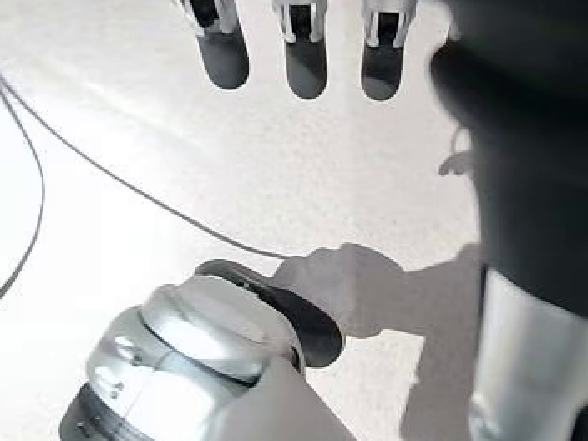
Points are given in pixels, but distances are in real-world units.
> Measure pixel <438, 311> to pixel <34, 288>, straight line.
It comes to 482 millimetres.
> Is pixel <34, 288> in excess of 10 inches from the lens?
yes
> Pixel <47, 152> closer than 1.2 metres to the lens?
yes
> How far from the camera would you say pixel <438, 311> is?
About 648 millimetres.
